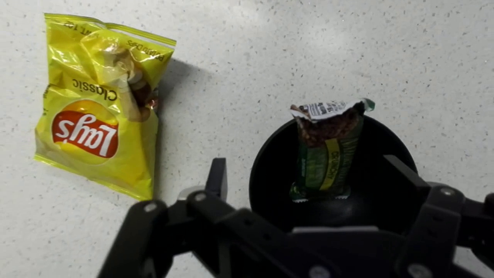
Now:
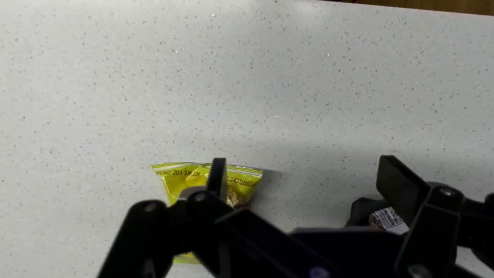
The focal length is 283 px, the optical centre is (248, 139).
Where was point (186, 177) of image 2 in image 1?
[82, 37]
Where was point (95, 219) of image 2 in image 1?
out of view
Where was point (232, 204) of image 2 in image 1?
[128, 83]
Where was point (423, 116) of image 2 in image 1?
[407, 33]
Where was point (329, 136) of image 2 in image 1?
[281, 36]
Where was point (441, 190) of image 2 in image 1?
on the gripper
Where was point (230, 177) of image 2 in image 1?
[134, 43]
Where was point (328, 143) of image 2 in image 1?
[278, 45]
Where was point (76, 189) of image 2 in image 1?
out of view
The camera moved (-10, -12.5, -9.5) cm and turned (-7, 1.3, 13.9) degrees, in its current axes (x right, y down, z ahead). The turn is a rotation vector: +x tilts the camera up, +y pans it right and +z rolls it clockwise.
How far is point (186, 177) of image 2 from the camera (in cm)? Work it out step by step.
Same point in image 1: (82, 37)
Lens distortion: small
Without the rotation = (82, 37) rotated by (7, -1.3, -13.9) degrees = (40, 42)
Disparity in x = 40 - 186 = -146 px
Pixels from centre = 40 - 248 = -208 px
Depth = (focal length * move right - pixels from centre * move ahead) / disparity = (283 * (-10) - (-208) * (-9.5)) / (-146) = (-2830 - 1976) / (-146) = -4806 / (-146) = 32.9 cm
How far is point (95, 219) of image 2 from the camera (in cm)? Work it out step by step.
Same point in image 1: out of view, so can't triangulate
Depth by eye ~ 38.4 cm
